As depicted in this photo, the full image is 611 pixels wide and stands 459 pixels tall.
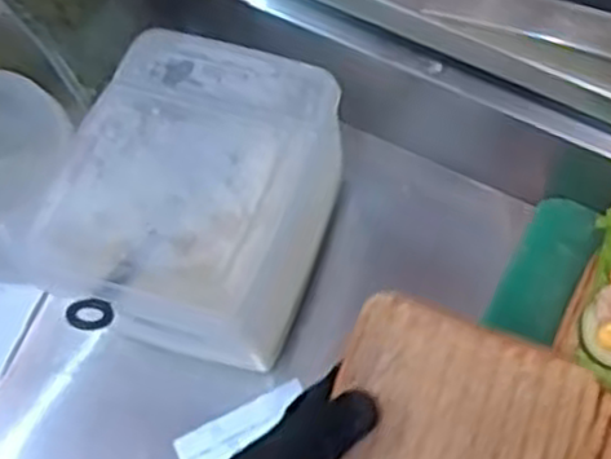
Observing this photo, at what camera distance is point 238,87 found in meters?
0.520

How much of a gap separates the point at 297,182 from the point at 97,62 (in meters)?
0.146

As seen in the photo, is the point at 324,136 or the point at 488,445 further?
the point at 324,136

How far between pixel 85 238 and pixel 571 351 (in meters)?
0.261

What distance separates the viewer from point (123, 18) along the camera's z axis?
0.548 m

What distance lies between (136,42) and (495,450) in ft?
1.014

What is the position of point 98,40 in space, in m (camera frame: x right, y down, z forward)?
(-0.114, -0.108, 0.553)

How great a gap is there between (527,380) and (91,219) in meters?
0.234

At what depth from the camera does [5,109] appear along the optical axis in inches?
24.50

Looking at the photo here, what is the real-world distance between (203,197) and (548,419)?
213 millimetres

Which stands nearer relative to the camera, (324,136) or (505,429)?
(505,429)

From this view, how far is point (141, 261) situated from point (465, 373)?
7.26 inches

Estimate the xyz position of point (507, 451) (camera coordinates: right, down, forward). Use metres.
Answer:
(0.080, 0.090, 0.357)

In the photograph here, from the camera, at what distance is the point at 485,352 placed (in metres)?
0.374

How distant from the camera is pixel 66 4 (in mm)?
543

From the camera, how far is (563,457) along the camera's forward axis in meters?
0.359

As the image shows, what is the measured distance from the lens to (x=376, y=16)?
0.502 m

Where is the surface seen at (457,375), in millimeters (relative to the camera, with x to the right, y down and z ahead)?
(63, 60, 370)

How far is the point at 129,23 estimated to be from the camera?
54.8cm

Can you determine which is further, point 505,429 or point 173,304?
point 173,304

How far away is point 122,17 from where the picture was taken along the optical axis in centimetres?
54.7
